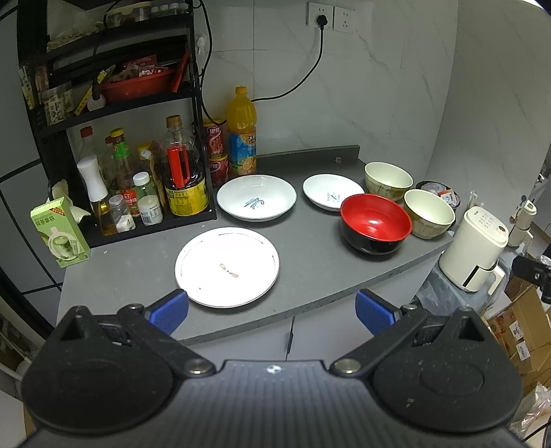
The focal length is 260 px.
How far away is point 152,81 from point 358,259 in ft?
1.873

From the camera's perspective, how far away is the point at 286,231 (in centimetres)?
58.7

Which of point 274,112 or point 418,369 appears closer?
point 418,369

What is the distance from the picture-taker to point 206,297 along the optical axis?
430 millimetres

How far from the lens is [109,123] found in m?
0.529

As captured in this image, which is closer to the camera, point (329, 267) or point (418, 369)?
point (418, 369)

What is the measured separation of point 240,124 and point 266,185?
7.17 inches

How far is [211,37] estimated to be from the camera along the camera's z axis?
45.8cm

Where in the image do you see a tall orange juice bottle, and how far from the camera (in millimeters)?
[242, 134], 627 millimeters

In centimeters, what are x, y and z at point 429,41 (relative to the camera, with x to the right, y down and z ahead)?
(63.5, -77.6, 67.8)

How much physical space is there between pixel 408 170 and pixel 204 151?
39.66 inches

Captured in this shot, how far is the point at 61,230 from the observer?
416 millimetres

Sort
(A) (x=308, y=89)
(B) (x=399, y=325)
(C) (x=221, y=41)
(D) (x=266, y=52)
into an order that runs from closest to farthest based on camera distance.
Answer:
1. (B) (x=399, y=325)
2. (C) (x=221, y=41)
3. (D) (x=266, y=52)
4. (A) (x=308, y=89)

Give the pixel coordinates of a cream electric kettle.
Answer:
[478, 251]

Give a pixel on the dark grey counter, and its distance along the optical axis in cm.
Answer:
(309,276), 49.1 cm

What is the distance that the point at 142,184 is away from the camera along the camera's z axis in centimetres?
50.8

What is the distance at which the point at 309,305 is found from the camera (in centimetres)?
45.3

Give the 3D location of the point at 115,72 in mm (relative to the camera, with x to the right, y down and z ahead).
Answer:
(-379, -380, 437)

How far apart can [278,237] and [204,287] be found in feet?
0.670

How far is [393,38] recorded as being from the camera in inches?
25.42
